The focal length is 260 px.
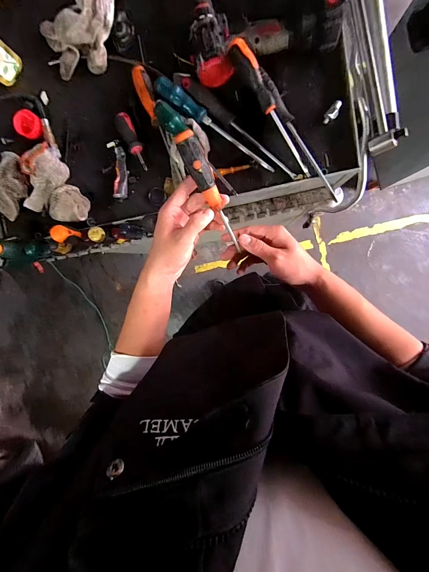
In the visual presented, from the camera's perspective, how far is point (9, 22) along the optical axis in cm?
50.6

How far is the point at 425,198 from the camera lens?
4.379ft

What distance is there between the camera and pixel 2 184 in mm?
460

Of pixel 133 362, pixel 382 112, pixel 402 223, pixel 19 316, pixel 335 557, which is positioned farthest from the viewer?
pixel 19 316

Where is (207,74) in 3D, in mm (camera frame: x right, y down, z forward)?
(-11, -343, 423)

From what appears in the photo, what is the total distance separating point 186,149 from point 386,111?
1.241 feet

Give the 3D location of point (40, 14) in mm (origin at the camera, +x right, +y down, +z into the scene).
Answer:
(-332, -517, 498)

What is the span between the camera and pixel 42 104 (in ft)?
1.65

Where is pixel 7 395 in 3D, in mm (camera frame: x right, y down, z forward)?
(-1388, 736, 1746)

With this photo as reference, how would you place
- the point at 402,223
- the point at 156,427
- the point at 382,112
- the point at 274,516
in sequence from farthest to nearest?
the point at 402,223, the point at 382,112, the point at 156,427, the point at 274,516

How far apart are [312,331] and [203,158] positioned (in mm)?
245

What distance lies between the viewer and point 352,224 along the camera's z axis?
54.37 inches

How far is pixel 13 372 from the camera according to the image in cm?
169.0

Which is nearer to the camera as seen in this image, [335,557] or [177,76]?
[335,557]

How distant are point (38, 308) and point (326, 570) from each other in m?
1.87

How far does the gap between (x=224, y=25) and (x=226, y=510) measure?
600 mm

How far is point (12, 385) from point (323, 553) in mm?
2149

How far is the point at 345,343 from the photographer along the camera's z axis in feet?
1.00

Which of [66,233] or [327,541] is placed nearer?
[327,541]

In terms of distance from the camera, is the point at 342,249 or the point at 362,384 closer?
the point at 362,384

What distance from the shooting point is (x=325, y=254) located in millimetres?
1410

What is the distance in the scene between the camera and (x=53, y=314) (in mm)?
1657

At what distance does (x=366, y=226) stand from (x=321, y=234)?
0.23 metres
